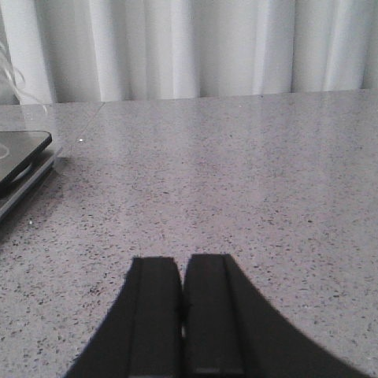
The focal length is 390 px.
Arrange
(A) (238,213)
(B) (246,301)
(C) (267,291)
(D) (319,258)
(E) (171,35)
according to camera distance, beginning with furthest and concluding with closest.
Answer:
(E) (171,35) > (A) (238,213) > (D) (319,258) > (C) (267,291) > (B) (246,301)

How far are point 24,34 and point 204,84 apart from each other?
0.317 m

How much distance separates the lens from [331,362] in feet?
0.218

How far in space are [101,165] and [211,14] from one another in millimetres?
381

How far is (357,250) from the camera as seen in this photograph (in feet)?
0.924

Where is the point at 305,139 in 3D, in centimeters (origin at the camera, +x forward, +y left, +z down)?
(48.5, -14.3, -6.2)

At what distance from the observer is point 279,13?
2.107 feet

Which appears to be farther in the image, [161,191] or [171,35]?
[171,35]

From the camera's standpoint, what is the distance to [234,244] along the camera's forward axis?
291mm

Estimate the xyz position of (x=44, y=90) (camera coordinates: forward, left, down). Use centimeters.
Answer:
(68.0, 25.7, -17.6)

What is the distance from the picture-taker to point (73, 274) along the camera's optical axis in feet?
0.864

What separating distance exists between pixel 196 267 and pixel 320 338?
0.144 m

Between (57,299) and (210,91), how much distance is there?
546 millimetres

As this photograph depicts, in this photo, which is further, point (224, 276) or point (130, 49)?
point (130, 49)

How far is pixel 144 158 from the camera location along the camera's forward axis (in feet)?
1.455

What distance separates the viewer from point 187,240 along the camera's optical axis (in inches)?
11.67

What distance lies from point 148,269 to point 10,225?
0.258 m

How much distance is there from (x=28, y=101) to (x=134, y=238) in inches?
19.88

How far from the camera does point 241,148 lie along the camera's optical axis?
0.462 metres

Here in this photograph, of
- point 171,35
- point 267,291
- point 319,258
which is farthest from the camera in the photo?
point 171,35

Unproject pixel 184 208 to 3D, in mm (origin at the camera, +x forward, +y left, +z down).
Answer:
(340, 4, 17)

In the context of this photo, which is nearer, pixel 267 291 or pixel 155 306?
pixel 155 306

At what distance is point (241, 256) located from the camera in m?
0.278
